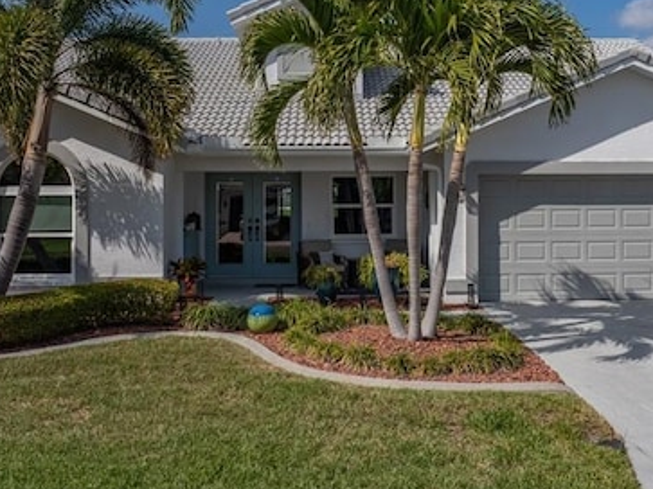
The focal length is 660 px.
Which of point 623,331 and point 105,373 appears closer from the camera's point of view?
point 105,373

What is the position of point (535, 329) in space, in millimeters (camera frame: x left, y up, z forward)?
(-3527, -1421, 11210)

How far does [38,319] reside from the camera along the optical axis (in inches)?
421

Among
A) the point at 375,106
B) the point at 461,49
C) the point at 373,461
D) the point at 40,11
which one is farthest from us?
the point at 375,106

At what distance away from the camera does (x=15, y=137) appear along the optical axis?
38.3 ft

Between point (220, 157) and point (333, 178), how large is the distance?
2968 millimetres

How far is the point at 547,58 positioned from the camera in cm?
849

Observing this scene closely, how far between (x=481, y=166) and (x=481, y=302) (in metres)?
2.81

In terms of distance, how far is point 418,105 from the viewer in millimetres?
8930

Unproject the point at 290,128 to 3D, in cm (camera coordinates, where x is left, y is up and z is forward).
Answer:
(80, 262, 1470)

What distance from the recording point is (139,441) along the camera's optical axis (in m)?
6.55

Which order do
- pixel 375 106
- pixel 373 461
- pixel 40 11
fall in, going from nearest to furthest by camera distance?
pixel 373 461 → pixel 40 11 → pixel 375 106

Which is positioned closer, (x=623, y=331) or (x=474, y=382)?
(x=474, y=382)

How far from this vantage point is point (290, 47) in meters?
9.35

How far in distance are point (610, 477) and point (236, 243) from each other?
11.7m

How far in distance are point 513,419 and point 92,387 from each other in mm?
5013

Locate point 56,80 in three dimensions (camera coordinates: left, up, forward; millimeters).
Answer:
(4614, 2833, 11269)

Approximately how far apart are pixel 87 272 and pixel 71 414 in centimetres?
649

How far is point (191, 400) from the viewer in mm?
7859

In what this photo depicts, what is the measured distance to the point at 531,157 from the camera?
1340 cm

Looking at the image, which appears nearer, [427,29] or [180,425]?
[180,425]

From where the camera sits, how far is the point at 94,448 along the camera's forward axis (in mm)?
6378

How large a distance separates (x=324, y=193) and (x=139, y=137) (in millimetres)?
4835
